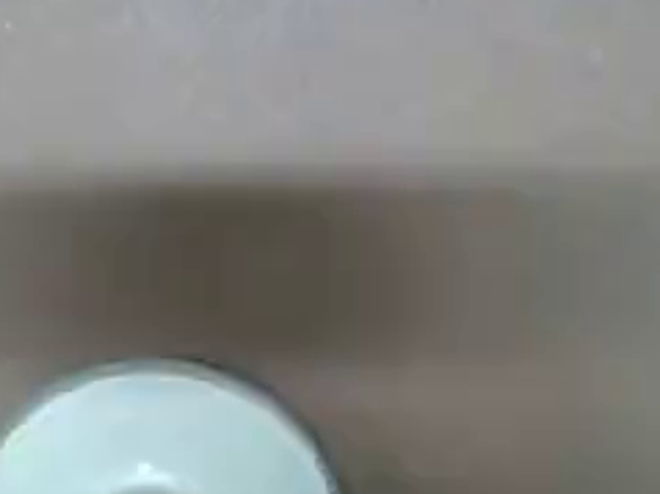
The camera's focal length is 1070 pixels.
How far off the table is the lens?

0.171 metres

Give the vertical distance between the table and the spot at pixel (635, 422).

0.000 metres

